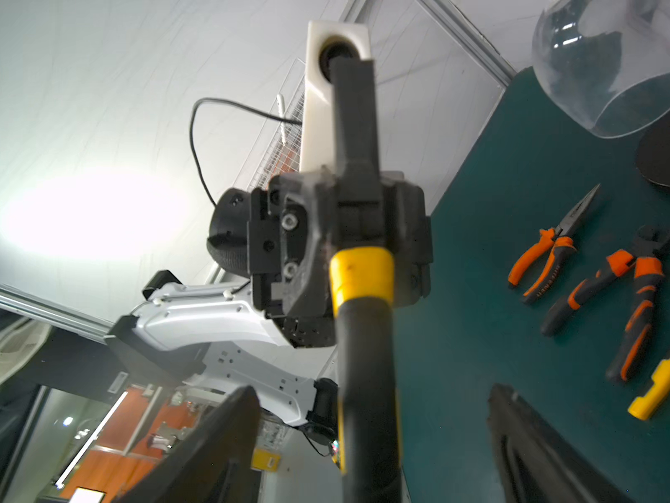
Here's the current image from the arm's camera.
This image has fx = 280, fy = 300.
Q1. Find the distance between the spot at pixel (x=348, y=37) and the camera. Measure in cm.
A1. Around 14.3 centimetres

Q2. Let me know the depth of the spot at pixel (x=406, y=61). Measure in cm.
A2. Around 64.2 centimetres

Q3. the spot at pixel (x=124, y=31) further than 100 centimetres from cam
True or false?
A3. False

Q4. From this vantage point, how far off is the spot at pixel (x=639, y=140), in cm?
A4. Around 31.3 centimetres

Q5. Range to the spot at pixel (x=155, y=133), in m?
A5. Around 0.669 metres

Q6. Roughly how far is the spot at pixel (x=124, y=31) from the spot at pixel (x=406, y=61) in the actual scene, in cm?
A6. Around 59.4 centimetres

